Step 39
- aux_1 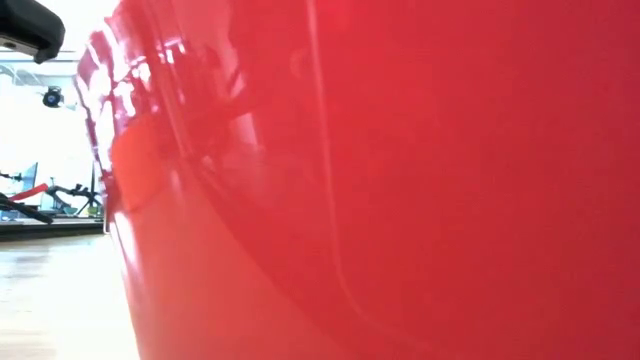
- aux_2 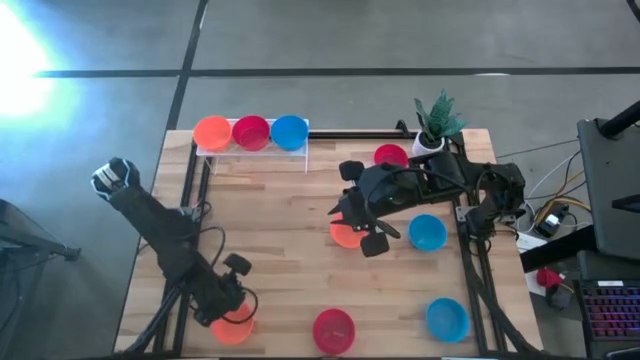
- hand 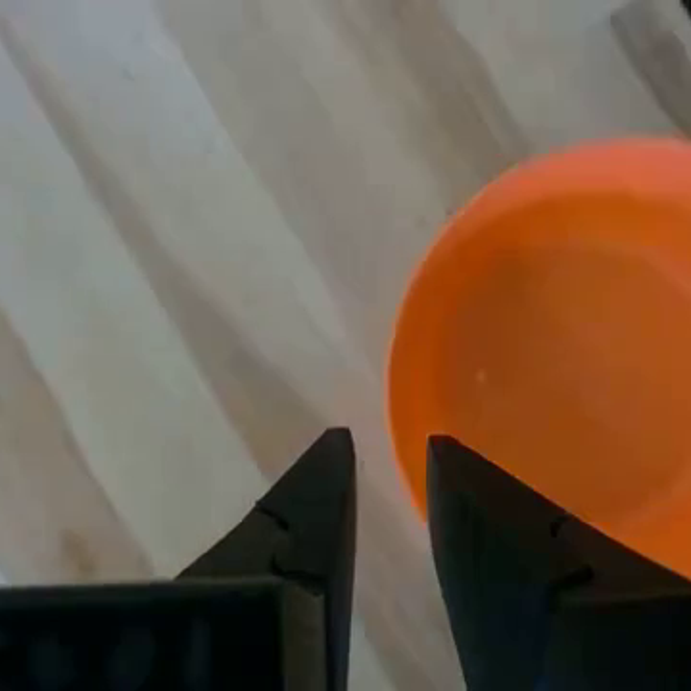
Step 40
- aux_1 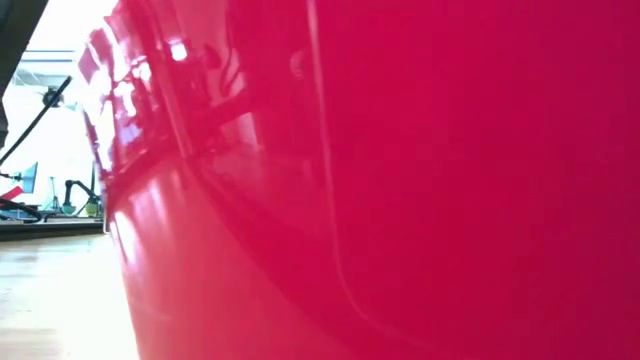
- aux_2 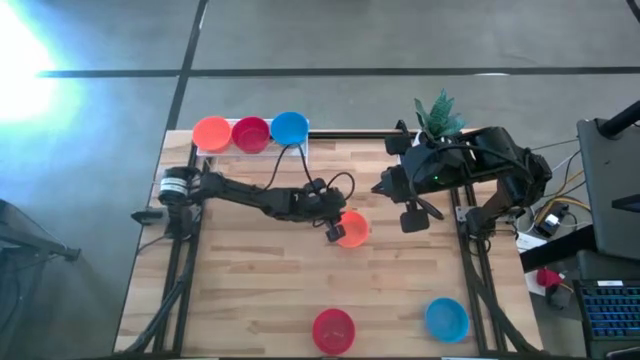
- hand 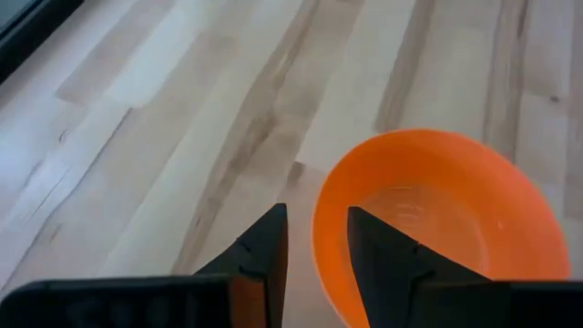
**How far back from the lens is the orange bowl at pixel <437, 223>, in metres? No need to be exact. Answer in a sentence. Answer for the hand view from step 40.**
Looking through the camera, the orange bowl at pixel <437, 223> is about 0.18 meters away.

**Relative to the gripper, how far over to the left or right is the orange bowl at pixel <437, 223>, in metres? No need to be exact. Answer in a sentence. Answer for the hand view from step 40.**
The left/right gap between the gripper fingers and the orange bowl at pixel <437, 223> measures 0.08 meters right.

